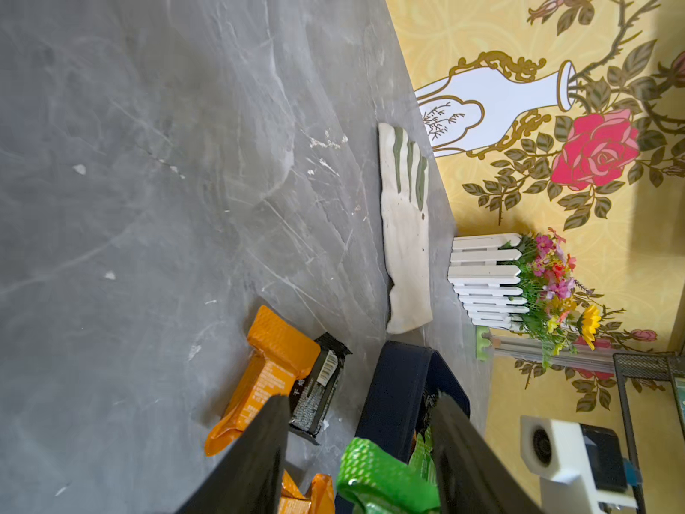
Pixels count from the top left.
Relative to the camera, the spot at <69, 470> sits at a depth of 139 millimetres.
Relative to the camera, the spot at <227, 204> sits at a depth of 201 millimetres.
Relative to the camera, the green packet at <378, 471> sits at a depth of 157 millimetres.
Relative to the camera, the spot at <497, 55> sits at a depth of 397 millimetres.
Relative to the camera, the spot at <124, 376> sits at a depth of 155 millimetres.
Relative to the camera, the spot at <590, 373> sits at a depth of 720 millimetres.
